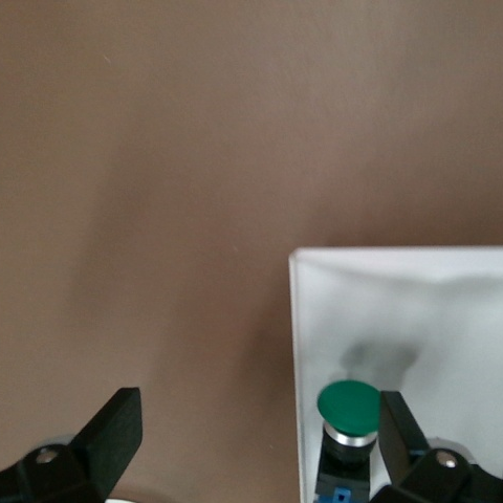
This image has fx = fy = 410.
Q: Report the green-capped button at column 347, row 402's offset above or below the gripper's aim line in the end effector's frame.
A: down by 2.5 centimetres
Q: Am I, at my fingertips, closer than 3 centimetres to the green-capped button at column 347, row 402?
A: no
